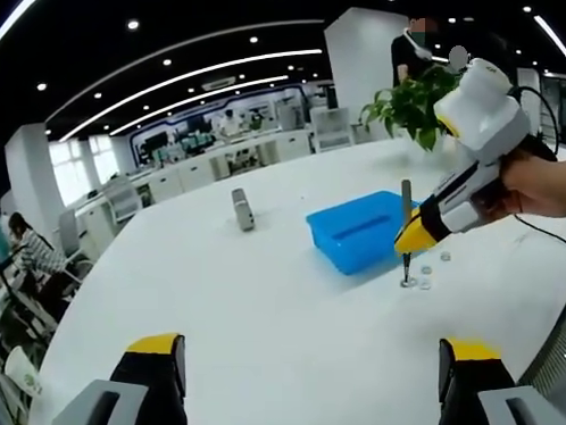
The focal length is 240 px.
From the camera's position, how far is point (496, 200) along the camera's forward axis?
0.156 m

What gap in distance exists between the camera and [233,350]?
23.9 cm

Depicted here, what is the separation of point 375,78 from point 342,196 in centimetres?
274.6

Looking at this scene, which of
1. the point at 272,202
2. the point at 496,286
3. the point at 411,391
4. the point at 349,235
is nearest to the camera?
the point at 411,391

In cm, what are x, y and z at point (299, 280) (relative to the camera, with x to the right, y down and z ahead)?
(2.2, 9.6, 33.1)

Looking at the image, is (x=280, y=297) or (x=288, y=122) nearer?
(x=280, y=297)

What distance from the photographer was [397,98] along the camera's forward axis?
2.076 feet

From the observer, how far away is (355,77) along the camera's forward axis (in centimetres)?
291.6

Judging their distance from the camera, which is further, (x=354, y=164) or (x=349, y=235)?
(x=354, y=164)

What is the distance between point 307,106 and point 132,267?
5.373 metres

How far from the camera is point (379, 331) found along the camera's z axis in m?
0.215

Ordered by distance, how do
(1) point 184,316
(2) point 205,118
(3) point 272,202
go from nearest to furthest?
(1) point 184,316 < (3) point 272,202 < (2) point 205,118

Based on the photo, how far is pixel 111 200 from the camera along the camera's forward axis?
2.374m

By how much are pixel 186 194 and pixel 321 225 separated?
81.1cm

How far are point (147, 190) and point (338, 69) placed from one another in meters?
3.219

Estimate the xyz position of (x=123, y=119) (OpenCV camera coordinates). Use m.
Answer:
(-4.111, -2.339, 4.766)

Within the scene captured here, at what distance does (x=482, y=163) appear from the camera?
0.457 ft

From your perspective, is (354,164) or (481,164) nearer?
(481,164)

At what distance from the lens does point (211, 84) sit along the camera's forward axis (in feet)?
15.731

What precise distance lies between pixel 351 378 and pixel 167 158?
5714 millimetres

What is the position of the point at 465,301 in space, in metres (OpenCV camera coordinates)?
(0.207, 0.103, 0.203)

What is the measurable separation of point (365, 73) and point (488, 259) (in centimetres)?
319.2

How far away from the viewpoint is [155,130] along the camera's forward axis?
5.069 meters
